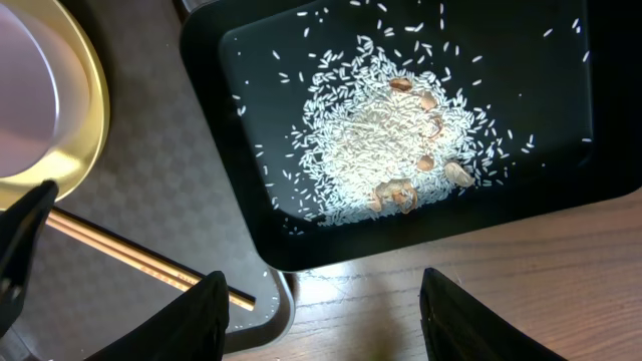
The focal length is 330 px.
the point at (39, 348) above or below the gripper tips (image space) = below
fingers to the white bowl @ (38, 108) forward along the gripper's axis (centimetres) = 17.7
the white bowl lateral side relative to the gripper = left
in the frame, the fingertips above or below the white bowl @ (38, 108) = below
